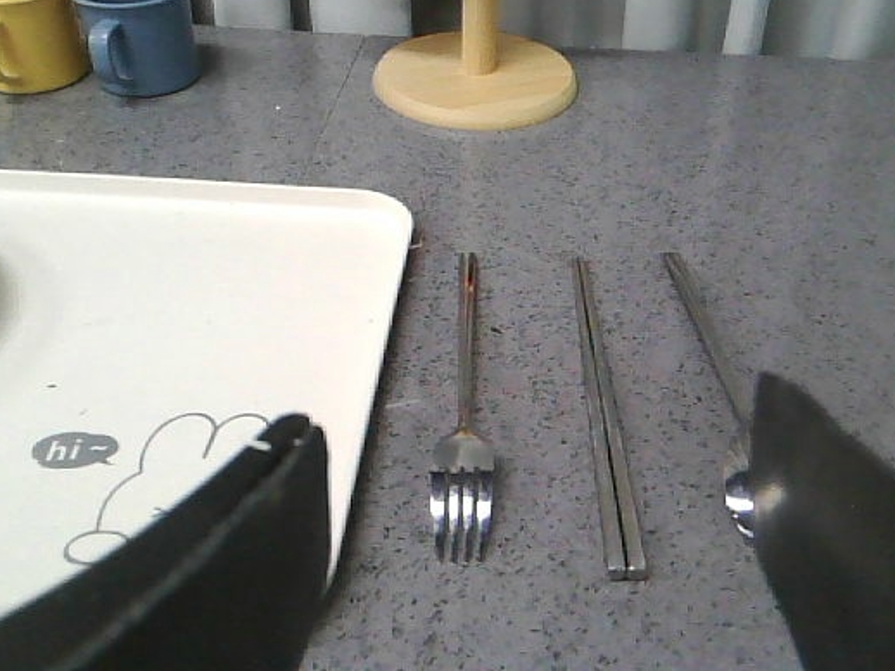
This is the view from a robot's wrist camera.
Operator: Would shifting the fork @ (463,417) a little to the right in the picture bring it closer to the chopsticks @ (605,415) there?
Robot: Yes.
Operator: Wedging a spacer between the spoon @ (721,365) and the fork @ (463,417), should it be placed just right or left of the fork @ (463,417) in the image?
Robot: Right.
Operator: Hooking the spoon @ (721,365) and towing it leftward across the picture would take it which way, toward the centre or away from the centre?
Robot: Toward the centre.
